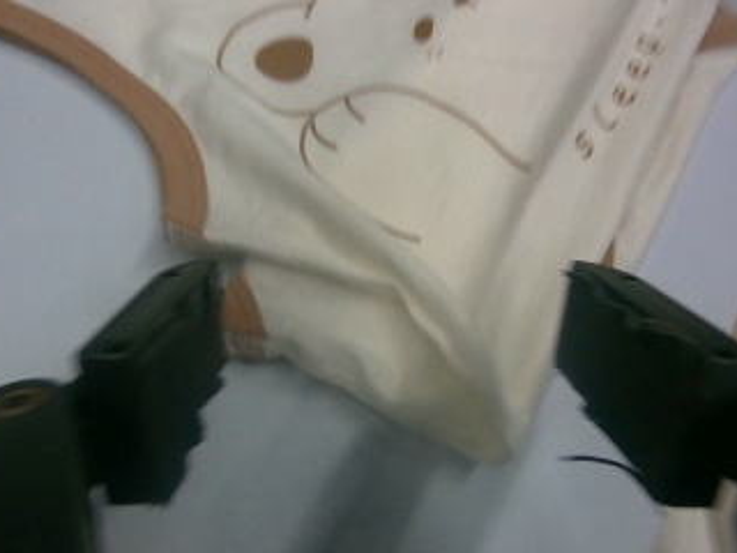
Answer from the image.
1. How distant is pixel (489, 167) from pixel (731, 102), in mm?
About 104mm, straight-line.
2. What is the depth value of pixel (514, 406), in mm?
Somewhere near 138mm.
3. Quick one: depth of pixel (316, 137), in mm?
Depth: 166mm.
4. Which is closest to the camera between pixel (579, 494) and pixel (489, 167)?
It looks like pixel (579, 494) is nearer.
